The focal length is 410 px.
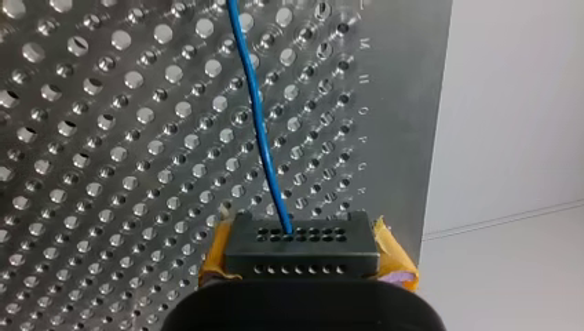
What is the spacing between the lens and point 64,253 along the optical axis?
26.1 centimetres

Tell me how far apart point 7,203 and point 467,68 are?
3.377 feet

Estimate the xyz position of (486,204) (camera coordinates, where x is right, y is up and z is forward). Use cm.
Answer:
(60.7, -8.7, 130.9)

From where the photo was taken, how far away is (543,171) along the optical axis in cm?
127.8

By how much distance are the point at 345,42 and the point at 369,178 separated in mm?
96

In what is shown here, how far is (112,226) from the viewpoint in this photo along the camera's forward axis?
0.846 feet

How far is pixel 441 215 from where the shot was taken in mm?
1297

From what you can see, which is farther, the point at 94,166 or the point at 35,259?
the point at 35,259

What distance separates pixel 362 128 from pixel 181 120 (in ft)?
0.356

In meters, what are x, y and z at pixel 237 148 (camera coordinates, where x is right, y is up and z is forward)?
(-0.033, 0.017, 0.246)

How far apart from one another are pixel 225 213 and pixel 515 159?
3.902 ft

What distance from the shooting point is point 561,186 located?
133.3 centimetres

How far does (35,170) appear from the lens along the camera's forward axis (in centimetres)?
22.7

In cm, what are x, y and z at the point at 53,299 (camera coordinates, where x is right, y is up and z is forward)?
(-16.2, -8.2, 28.0)

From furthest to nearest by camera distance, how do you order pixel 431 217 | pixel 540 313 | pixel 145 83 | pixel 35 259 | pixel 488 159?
pixel 431 217, pixel 488 159, pixel 540 313, pixel 35 259, pixel 145 83

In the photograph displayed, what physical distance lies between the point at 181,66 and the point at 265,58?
0.043m

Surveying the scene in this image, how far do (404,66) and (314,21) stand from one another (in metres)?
0.061

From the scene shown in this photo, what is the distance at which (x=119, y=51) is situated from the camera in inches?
7.97

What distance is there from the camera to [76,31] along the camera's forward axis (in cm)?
19.3

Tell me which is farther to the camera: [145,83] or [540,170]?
[540,170]

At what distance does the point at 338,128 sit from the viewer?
0.253 metres

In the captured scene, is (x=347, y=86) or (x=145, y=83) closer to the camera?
(x=145, y=83)

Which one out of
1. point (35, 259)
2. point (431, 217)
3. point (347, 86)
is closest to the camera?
point (347, 86)
